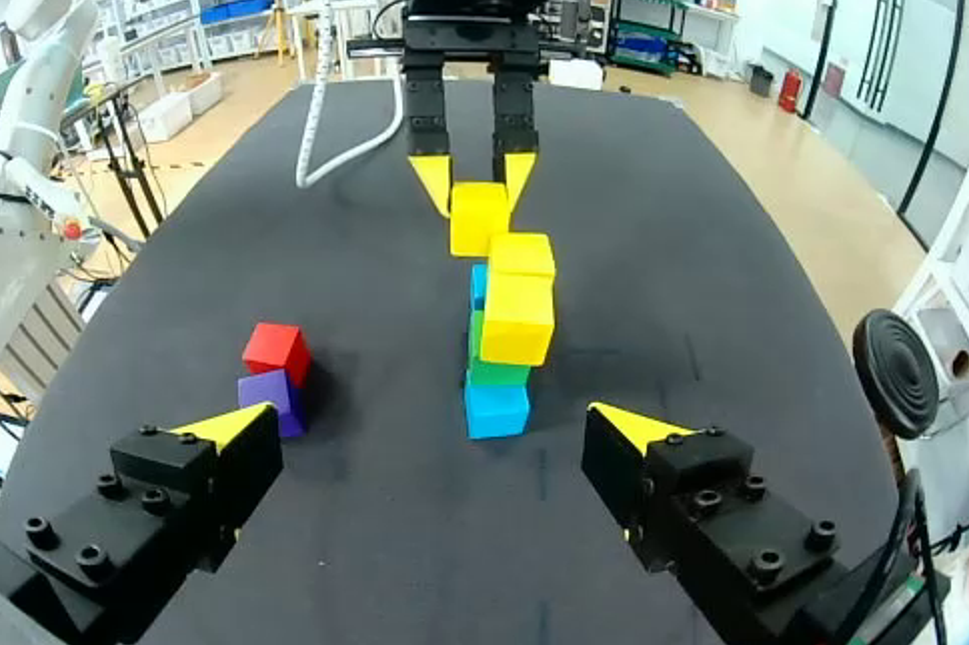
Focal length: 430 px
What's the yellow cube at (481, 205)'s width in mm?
Something like 32 mm.
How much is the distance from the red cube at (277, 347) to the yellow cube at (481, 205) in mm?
Roughly 145 mm.
